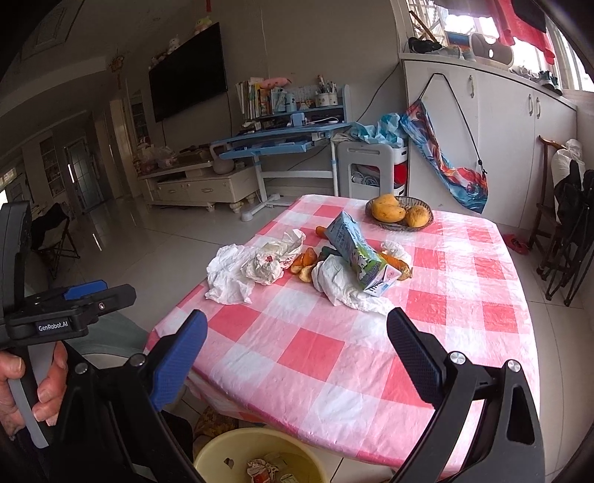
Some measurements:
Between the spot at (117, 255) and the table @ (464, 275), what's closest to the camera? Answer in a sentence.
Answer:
In this photo, of the spot at (117, 255) and the table @ (464, 275), the one closer to the camera is the table @ (464, 275).
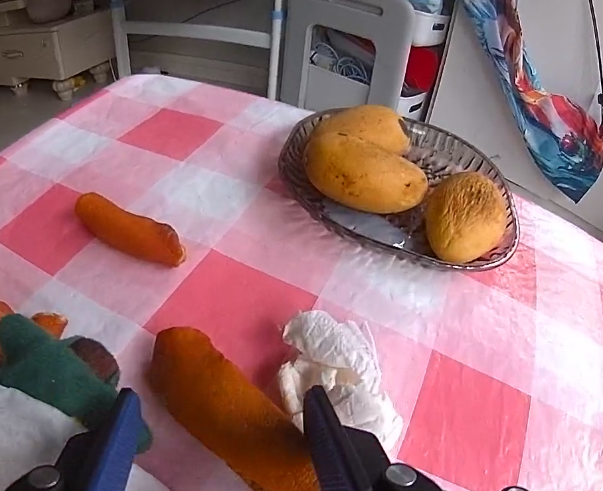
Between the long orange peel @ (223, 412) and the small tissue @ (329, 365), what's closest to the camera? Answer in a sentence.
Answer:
In this photo, of the long orange peel @ (223, 412) and the small tissue @ (329, 365), the one closer to the camera is the long orange peel.
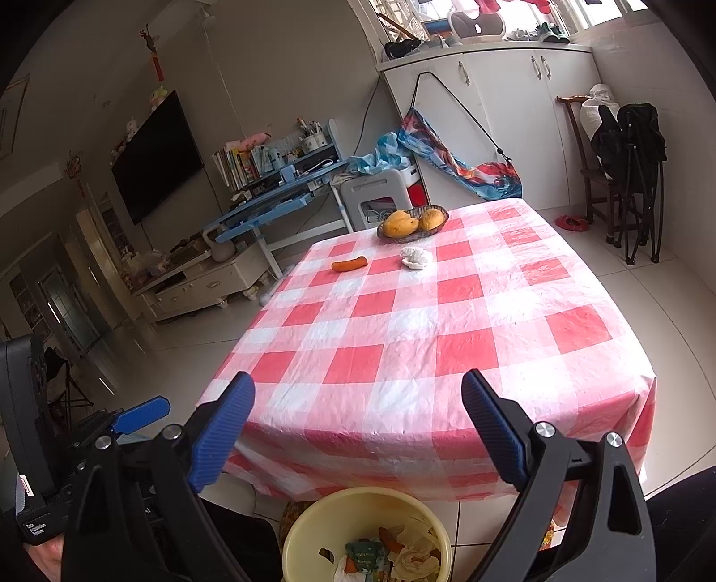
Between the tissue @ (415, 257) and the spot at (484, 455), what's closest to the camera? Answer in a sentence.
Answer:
In this photo, of the tissue @ (415, 257) and the spot at (484, 455), the one closer to the camera is the spot at (484, 455).
